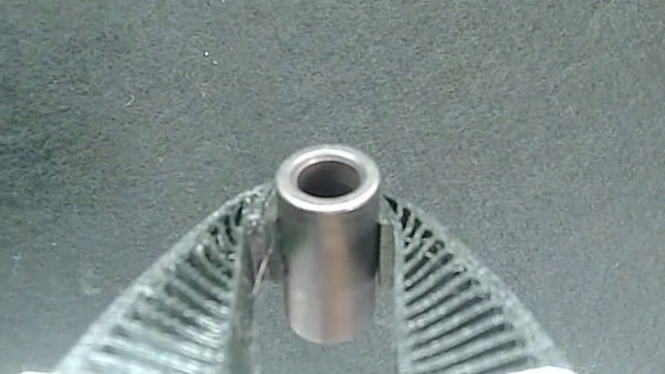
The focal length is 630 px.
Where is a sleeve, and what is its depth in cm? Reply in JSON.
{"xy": [327, 269], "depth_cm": 11.9}
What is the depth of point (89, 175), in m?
0.207
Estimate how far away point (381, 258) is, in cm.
12.2
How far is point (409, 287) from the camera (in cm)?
10.2
